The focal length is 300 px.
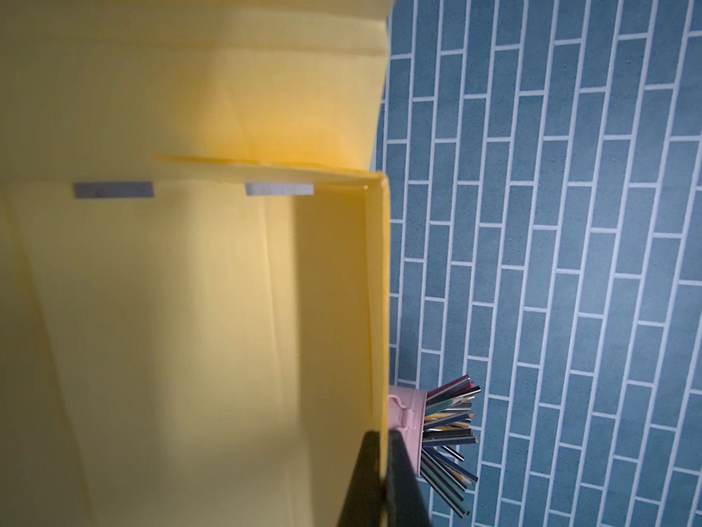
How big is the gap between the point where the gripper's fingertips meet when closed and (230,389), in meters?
0.051

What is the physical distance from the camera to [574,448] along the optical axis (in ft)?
1.520

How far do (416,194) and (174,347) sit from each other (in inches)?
18.45

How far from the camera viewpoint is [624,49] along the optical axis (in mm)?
395

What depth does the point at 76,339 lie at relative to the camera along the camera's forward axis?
0.317ft

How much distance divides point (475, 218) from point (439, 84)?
0.212 meters

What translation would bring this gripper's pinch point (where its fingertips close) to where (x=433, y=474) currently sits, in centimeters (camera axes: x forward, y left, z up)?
(25.1, -9.2, -18.5)

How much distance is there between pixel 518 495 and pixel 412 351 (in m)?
0.313

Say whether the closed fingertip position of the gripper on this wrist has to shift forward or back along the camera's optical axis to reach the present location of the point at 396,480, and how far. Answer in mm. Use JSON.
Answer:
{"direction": "back", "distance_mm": 23}

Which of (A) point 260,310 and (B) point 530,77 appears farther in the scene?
(B) point 530,77

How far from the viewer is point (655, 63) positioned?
38.3 centimetres

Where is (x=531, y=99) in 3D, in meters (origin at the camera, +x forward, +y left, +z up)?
(0.440, -0.278, 0.234)

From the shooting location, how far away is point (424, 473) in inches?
13.50

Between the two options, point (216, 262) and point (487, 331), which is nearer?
point (216, 262)

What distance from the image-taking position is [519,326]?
475 mm

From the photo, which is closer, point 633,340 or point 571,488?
point 633,340

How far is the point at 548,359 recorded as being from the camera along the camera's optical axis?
46.4cm

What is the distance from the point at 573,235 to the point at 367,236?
49.7 centimetres

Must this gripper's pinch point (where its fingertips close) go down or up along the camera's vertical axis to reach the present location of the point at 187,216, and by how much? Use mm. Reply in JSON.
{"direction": "up", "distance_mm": 67}

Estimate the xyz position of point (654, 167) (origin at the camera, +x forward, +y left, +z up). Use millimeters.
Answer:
(392, -437, 130)

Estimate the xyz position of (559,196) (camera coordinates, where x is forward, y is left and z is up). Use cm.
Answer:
(43.7, -32.6, 9.8)

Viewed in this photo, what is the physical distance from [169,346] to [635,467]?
689 millimetres

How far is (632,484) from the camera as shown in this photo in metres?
0.438

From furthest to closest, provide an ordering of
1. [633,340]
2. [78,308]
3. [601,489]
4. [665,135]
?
[601,489] > [633,340] > [665,135] > [78,308]

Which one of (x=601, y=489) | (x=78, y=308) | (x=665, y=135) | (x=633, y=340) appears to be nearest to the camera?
(x=78, y=308)

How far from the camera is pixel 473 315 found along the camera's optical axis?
49.9 cm

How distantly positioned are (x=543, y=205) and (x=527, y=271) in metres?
0.101
